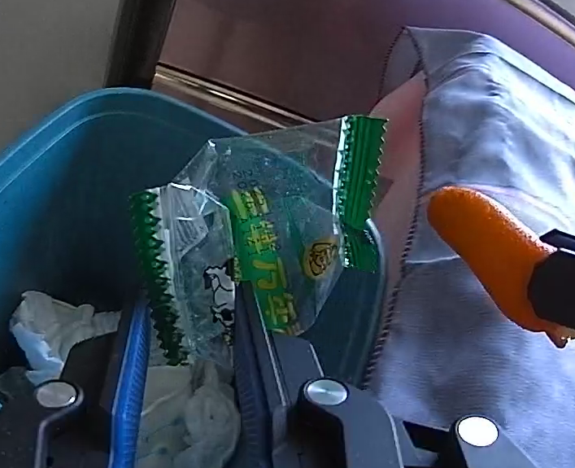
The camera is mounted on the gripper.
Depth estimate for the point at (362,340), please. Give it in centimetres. 22.4 centimetres
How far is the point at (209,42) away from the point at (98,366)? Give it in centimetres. 62.4 centimetres
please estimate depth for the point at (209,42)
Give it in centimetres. 64.0 centimetres
